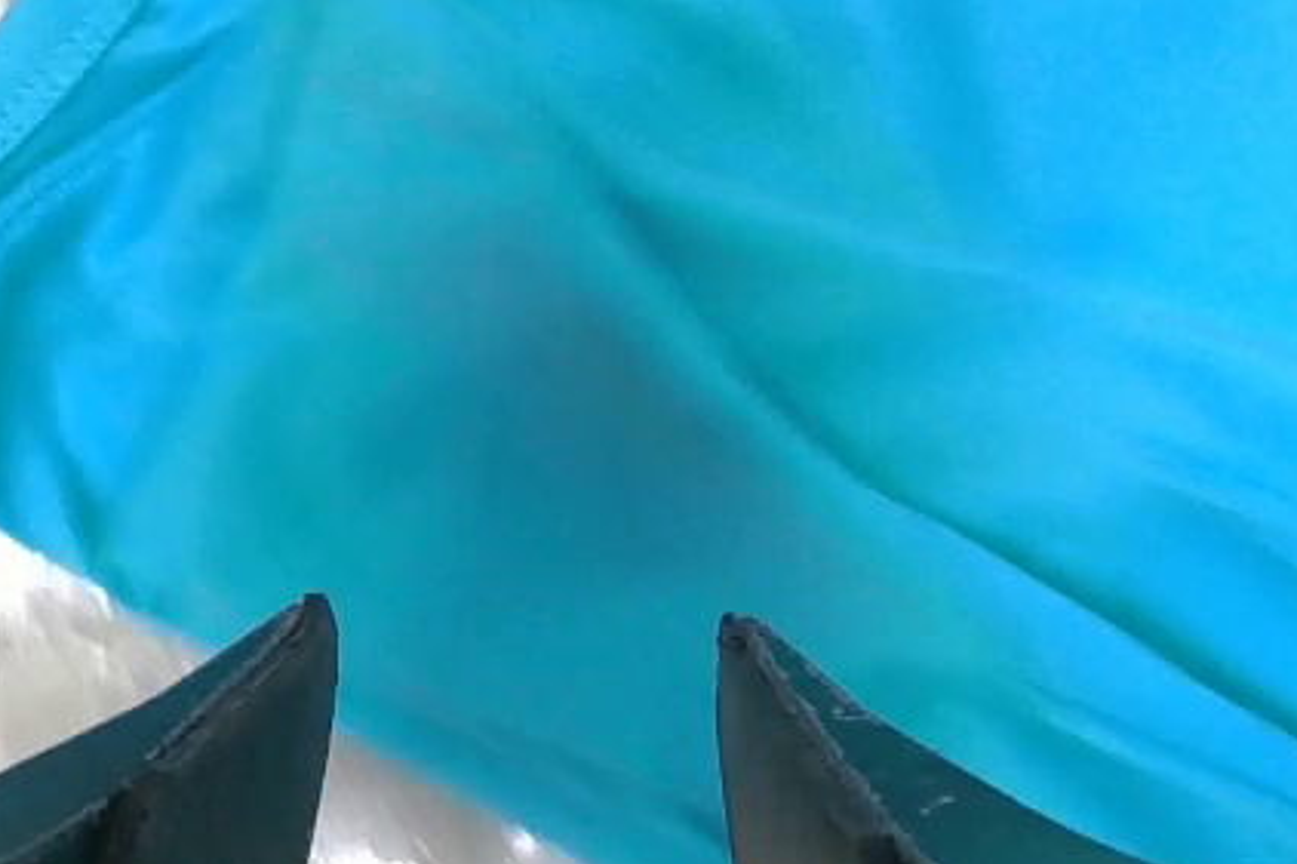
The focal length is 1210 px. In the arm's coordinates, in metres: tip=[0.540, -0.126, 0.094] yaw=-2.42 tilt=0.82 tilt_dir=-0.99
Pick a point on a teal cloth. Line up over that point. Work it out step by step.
Teal cloth: at (557, 210)
Going straight down, the gripper lands at: (482, 565)
Offset right in the image: about 0.013 m
Offset up in the image: about 0.065 m
Image right, in the arm's axes = (cos(yaw), sin(yaw)) = (cos(-2.42), sin(-2.42)) = (-0.751, -0.661)
Image up, in the arm's axes = (-sin(yaw), cos(yaw)) = (0.661, -0.751)
Move = offset right * image right + offset up * image up = 0.013 * (-0.751, -0.661) + 0.065 * (0.661, -0.751) = (0.033, -0.057) m
Goal = tip + move = (0.540, -0.126) + (0.033, -0.057) = (0.573, -0.183) m
Distance to move = sqrt(0.033^2 + (-0.057)^2) = 0.066 m
Lined up before the move (within 0.02 m)? 0.066 >= 0.02, so no
